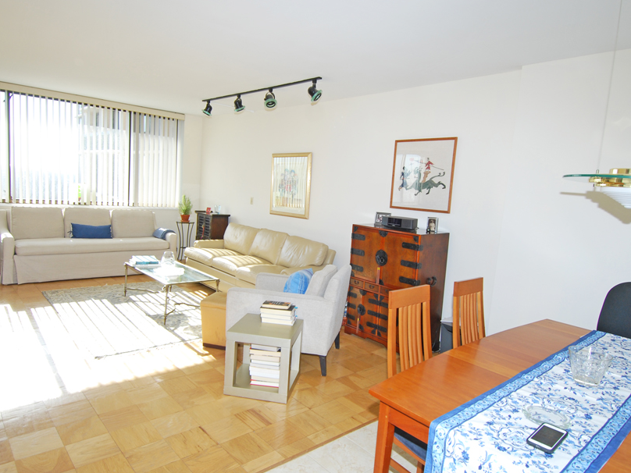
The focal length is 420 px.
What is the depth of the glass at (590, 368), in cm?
174.2
